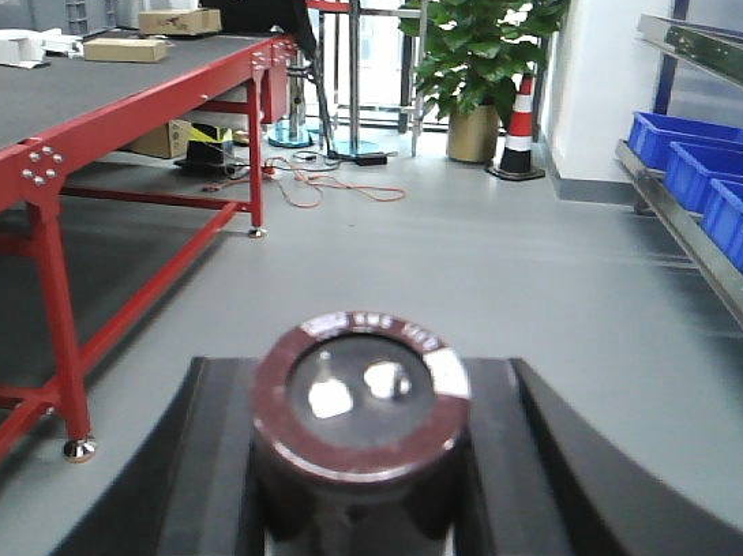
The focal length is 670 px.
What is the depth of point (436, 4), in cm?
344.0
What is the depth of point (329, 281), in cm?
245.2
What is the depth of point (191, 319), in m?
2.223
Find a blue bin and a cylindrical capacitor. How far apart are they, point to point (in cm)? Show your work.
Blue bin: pixel (694, 164), depth ≈ 224.2 cm
Cylindrical capacitor: pixel (361, 394), depth ≈ 9.0 cm
Offset in the image plane ≈ 113.2 cm
Depth offset = 224.2 - 9.0 = 215.2 cm
Straight-line distance = sqrt(offset in the image plane^2 + depth offset^2) = sqrt(113.2^2 + 215.2^2) = 243.2 cm
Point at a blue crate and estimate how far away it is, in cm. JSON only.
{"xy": [655, 130], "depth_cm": 268.6}
